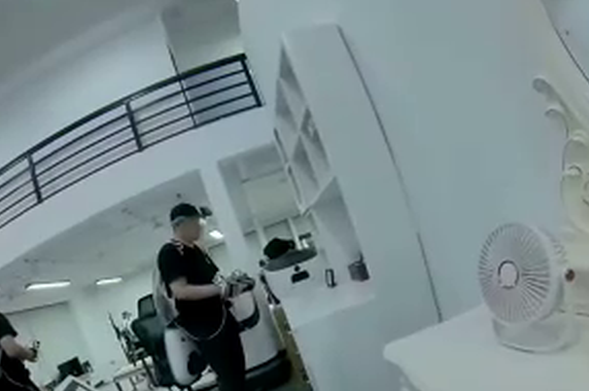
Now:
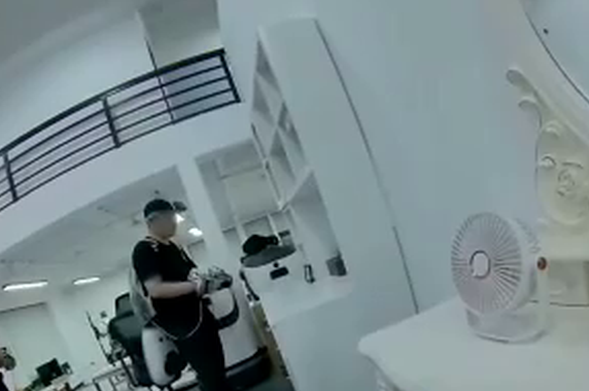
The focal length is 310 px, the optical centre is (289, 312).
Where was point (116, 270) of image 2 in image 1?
[138, 271]
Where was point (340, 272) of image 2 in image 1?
[362, 277]
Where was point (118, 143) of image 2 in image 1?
[141, 146]
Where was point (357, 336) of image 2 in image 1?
[381, 342]
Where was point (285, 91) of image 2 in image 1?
[308, 96]
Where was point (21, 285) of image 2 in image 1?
[44, 284]
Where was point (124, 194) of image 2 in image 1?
[147, 197]
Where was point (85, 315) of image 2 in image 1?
[107, 315]
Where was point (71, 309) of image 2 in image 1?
[93, 309]
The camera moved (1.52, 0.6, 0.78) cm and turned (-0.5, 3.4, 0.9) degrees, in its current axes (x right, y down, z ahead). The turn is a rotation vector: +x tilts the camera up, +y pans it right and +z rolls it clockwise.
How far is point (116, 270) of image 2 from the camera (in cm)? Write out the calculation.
Same point in image 1: (138, 271)
Lens distortion: too large to triangulate
Depth ≈ 429.6 cm
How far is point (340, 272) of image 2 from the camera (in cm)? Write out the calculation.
Same point in image 1: (362, 277)
Lens distortion: small
Corrected for the turn = (362, 277) rotated by (0.5, -3.4, -0.9) degrees = (342, 274)
Parallax in x = 342 - 340 = 2 px, too small to triangulate
Depth ≈ 169.8 cm
